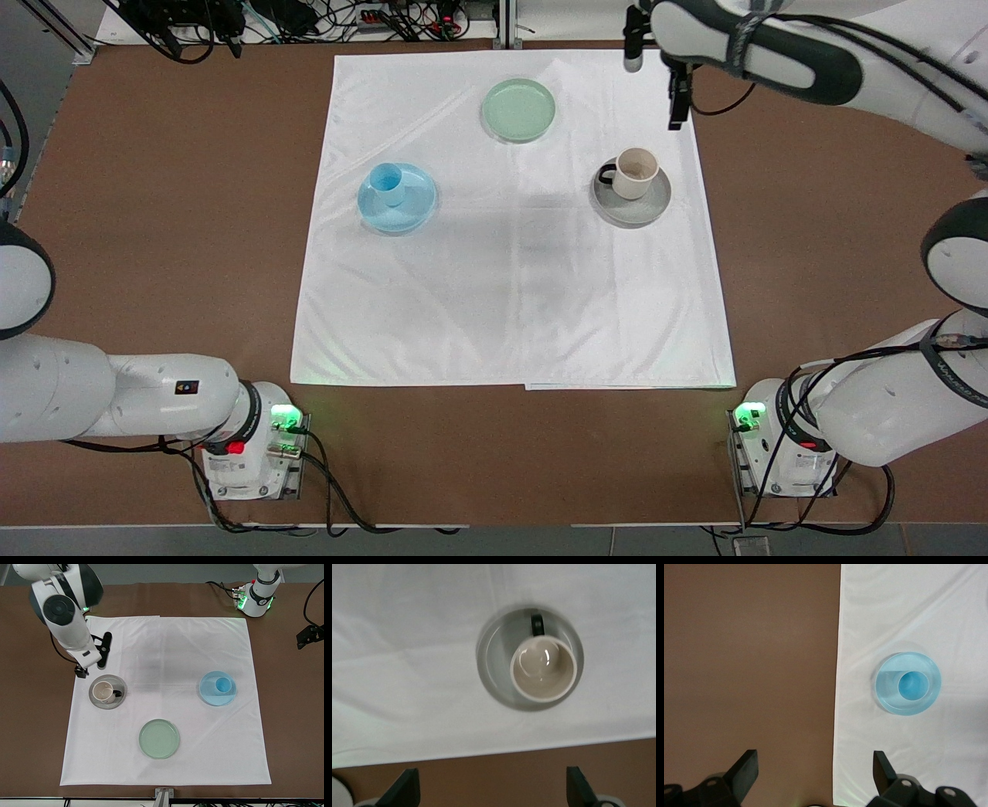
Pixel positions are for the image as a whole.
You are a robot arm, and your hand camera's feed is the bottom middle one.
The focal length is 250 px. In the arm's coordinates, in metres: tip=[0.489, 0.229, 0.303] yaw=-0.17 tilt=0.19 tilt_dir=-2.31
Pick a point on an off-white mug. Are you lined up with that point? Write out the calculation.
Off-white mug: pixel (544, 669)
Where the gripper would land: (517, 670)
Offset right in the picture: about 0.046 m
Offset up in the picture: about 0.002 m
Picture right, in the arm's axes = (cos(yaw), sin(yaw)) = (cos(-0.17), sin(-0.17)) = (0.986, -0.169)
Picture up, in the arm's axes = (-sin(yaw), cos(yaw)) = (0.169, 0.986)
Move = offset right * picture right + offset up * picture up = 0.046 * (0.986, -0.169) + 0.002 * (0.169, 0.986) = (0.046, -0.006) m
Target = tip + move = (0.489, 0.229) + (0.046, -0.006) = (0.535, 0.223) m
Length of the move = sqrt(0.046^2 + (-0.006)^2) = 0.046 m
Lined up (within 0.02 m)? 0.046 >= 0.02, so no
